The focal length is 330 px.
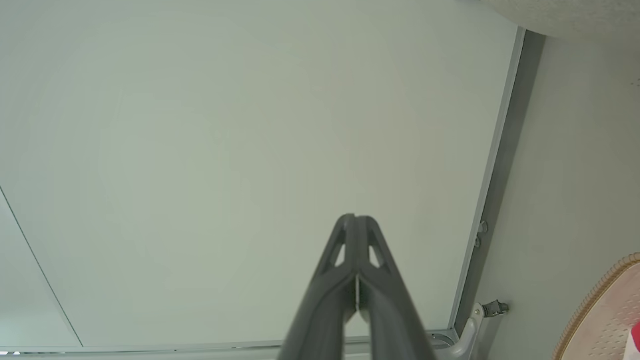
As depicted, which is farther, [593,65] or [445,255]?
[445,255]

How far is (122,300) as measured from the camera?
938mm

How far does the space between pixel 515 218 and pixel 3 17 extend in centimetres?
117.0

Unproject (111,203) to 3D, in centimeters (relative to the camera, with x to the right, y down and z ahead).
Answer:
(-49.9, 5.7, 81.1)

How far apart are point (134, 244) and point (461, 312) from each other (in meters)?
0.976

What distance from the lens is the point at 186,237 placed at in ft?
2.795

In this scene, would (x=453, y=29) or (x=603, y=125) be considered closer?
(x=603, y=125)

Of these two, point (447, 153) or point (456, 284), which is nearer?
point (447, 153)

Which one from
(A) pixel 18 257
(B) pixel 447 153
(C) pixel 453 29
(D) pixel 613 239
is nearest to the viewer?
(D) pixel 613 239

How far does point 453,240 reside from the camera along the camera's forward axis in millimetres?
861

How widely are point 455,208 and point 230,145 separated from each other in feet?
1.880

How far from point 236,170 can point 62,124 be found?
0.377m

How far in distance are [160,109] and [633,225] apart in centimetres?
89.3

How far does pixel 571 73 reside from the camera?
595 millimetres

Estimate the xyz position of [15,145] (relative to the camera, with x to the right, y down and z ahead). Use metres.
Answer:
(-0.675, -0.076, 0.752)

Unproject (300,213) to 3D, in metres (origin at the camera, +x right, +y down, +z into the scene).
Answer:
(-0.050, 0.087, 0.826)

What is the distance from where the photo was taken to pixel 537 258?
68.8cm

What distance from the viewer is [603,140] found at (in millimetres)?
521

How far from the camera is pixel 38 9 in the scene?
644 mm

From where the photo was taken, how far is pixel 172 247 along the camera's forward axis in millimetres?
864

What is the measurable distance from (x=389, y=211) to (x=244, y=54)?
49.0cm

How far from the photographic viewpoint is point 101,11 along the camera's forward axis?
64.6cm

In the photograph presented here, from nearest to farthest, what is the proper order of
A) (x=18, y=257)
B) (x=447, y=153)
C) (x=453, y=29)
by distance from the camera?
(x=453, y=29), (x=447, y=153), (x=18, y=257)
